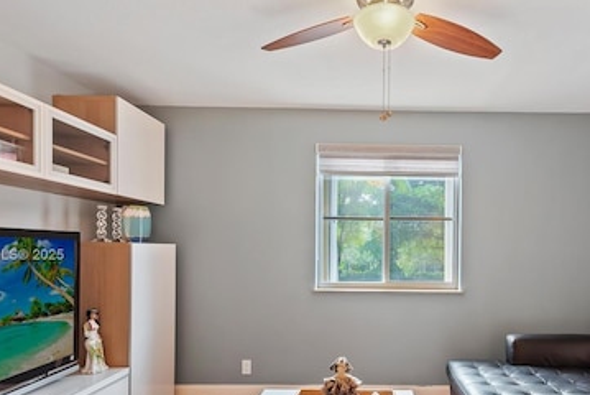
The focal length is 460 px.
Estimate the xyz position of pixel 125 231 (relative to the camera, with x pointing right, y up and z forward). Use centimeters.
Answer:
(-111, -26, 337)

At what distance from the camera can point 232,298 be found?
12.1 feet

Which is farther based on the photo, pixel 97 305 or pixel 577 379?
pixel 97 305

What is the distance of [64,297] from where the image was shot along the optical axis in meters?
2.80

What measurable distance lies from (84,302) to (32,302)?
0.54m

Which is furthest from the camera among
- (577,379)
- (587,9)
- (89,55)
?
(89,55)

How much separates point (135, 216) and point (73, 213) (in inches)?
14.3

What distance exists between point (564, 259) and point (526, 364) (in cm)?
99

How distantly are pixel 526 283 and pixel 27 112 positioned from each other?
3.37 metres

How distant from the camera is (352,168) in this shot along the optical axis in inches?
144

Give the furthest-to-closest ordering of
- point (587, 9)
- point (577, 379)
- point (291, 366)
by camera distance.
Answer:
point (291, 366)
point (577, 379)
point (587, 9)

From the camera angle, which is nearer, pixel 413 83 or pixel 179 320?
pixel 413 83

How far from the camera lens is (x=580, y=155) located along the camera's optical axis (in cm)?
336

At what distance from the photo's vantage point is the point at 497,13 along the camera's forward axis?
6.85 feet

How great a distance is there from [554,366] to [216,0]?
2.96 m

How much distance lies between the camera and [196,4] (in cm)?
229

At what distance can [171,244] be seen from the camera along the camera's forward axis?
3.69 m

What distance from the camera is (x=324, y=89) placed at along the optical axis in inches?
129

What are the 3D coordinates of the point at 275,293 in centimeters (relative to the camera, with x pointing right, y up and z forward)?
(-14, -78, 365)

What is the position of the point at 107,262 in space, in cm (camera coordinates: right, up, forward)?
(-114, -43, 309)

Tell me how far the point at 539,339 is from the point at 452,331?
2.30 ft

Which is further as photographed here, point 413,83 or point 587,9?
point 413,83

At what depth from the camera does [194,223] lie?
12.5ft
